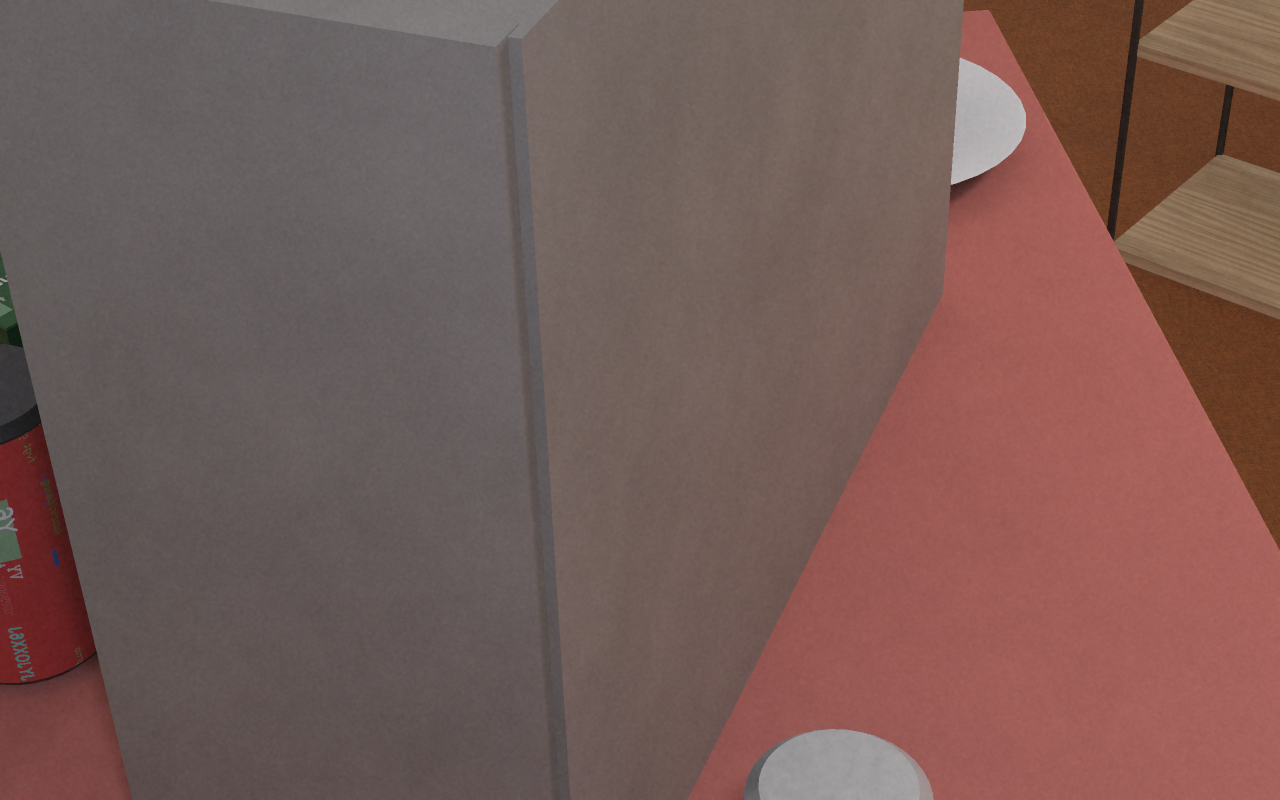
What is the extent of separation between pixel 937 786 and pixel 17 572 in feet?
1.147

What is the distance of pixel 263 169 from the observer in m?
0.533

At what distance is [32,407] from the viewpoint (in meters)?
0.768

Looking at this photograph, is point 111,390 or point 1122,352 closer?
point 111,390

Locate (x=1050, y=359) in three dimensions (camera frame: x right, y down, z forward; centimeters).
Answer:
(19.1, -1.9, 98.6)

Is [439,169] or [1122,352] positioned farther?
[1122,352]

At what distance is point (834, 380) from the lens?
853 millimetres

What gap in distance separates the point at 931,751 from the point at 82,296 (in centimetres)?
36.7

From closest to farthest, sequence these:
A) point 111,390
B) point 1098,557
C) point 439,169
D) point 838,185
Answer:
point 439,169 → point 111,390 → point 838,185 → point 1098,557

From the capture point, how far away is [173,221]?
0.555m

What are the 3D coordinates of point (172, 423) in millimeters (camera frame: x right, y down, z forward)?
(-132, 7, 600)

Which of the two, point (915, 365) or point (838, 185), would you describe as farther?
point (915, 365)

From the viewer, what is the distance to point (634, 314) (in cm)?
60.4

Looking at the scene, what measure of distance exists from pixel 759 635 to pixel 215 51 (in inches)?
15.04

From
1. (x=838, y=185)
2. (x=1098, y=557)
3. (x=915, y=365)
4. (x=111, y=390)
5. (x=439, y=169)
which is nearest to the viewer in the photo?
(x=439, y=169)

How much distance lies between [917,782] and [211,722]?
22.9 cm

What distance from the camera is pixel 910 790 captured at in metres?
0.590

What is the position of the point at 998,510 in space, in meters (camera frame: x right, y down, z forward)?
(0.152, 0.047, 0.898)

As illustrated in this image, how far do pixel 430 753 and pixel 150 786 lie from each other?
0.400 feet

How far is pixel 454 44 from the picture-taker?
1.606ft

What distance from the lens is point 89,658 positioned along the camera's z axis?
2.731 feet

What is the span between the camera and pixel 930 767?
78.0cm

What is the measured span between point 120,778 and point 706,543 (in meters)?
0.242
